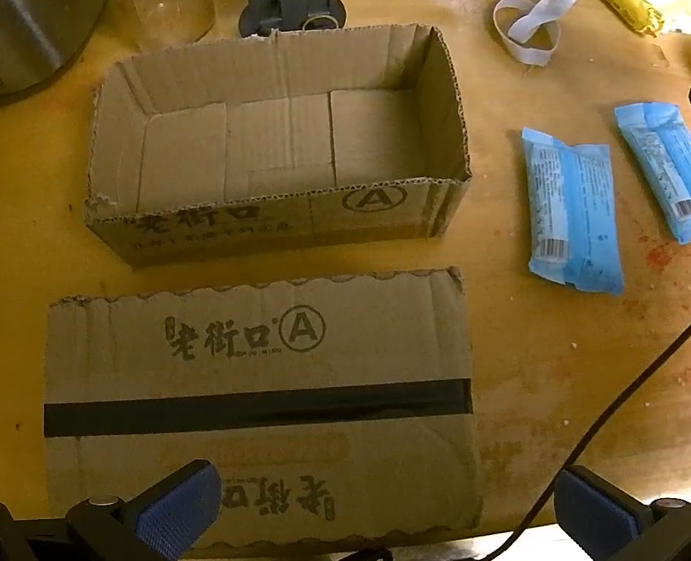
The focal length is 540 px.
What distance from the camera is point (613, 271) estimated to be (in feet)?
1.099

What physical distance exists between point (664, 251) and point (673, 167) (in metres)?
0.072

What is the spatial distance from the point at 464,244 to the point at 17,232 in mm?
332

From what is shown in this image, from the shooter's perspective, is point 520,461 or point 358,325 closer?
point 358,325

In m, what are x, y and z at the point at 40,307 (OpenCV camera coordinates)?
(-0.218, 0.013, 0.341)

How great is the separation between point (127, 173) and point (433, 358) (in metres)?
0.241

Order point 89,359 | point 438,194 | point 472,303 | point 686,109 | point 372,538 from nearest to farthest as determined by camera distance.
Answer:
point 372,538
point 89,359
point 438,194
point 472,303
point 686,109

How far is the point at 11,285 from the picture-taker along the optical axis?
0.347m

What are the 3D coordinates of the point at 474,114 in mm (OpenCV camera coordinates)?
(95, -128, 390)

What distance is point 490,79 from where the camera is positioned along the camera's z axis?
0.402 meters

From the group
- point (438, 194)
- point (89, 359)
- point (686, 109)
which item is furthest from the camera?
point (686, 109)

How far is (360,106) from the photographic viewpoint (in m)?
0.381

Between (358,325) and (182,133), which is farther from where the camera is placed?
(182,133)

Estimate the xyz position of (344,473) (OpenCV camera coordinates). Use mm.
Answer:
(-1, 87, 232)

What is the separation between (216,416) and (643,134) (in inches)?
14.85

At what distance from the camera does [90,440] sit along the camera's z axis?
23.5cm

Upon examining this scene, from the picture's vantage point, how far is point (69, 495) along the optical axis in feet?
0.742

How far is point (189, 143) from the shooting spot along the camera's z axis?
0.373m

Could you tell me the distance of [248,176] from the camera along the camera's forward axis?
365 millimetres

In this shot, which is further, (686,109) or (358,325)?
(686,109)

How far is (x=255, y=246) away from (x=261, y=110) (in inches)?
4.37

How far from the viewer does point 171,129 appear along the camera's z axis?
0.377m

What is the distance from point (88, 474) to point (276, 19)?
324mm
